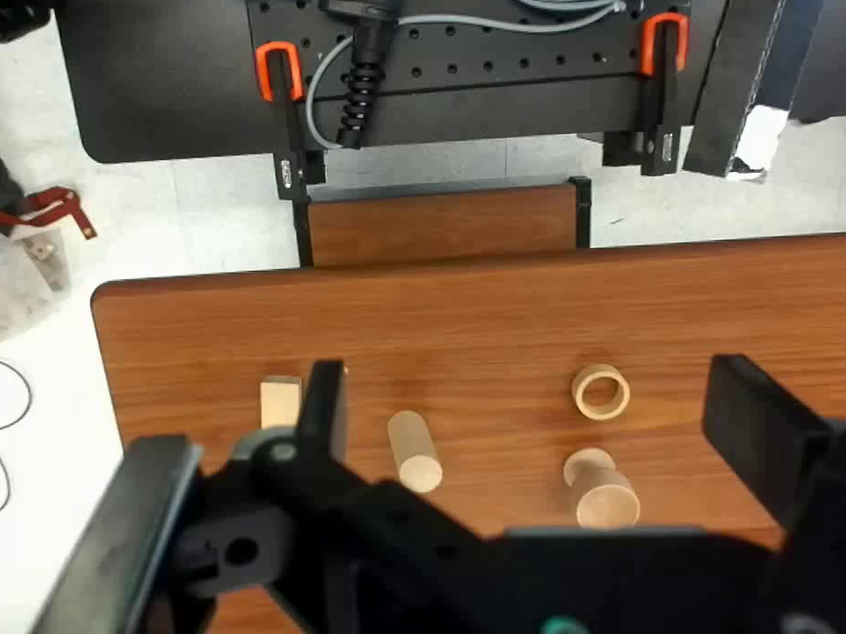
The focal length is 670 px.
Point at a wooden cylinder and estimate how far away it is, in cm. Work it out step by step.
Location: (603, 498)
Opposite edges: (570, 502), (627, 479)
Size in the image = sqrt((627 - 570)^2 + (502 - 479)^2) = 61 px
True size: about 4.6 cm
Distance from the camera = focal length * true size / size in the image = 670 * 4.6 / 61 = 50.5 cm
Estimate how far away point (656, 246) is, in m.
0.516
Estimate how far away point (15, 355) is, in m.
1.387
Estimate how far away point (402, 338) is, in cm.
52.6
